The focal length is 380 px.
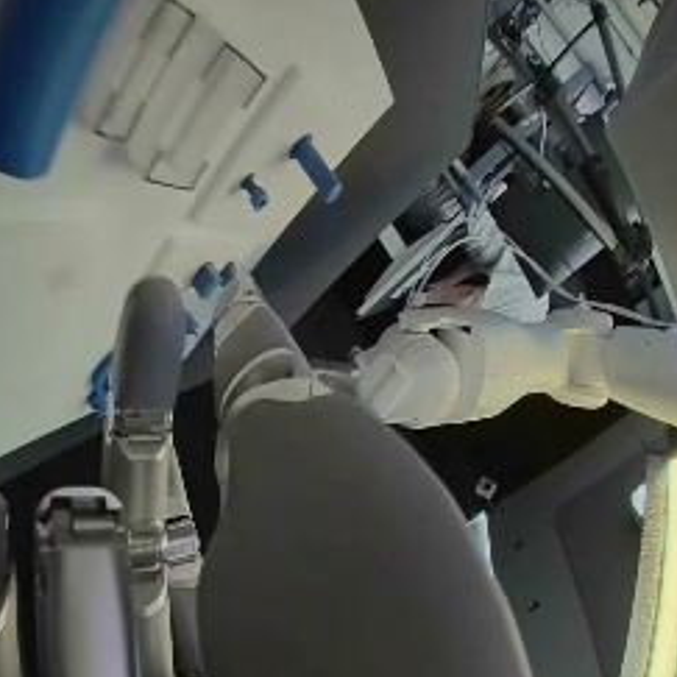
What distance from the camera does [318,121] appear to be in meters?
0.290

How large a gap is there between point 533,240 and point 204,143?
1535 millimetres

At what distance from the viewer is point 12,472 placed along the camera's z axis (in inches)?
11.40

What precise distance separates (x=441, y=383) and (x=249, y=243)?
23.0 centimetres

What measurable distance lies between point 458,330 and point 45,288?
0.406 metres

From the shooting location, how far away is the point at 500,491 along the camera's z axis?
2.615m

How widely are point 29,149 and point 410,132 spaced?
0.455m

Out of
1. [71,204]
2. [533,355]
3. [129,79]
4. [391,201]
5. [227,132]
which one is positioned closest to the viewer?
[129,79]

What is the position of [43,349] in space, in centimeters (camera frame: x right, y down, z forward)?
(-20.3, -0.5, 21.0)

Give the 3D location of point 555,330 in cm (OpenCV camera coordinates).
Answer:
(31.0, -2.4, 51.2)

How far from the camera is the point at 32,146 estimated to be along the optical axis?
88 millimetres

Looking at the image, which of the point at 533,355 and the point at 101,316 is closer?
the point at 101,316

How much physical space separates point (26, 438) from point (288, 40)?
0.348 meters

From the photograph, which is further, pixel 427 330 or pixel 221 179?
pixel 427 330

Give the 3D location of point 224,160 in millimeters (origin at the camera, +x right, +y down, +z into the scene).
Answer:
(-70, -97, 238)

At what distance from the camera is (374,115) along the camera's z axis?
1.179 feet

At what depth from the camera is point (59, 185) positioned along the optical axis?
0.471 ft

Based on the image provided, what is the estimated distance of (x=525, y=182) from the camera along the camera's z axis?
58.10 inches

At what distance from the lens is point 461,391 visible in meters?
0.433

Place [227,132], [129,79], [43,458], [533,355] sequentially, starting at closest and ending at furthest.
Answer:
1. [129,79]
2. [227,132]
3. [43,458]
4. [533,355]

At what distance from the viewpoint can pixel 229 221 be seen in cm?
29.5

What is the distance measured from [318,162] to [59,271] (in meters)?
0.189

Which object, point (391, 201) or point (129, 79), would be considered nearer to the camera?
point (129, 79)
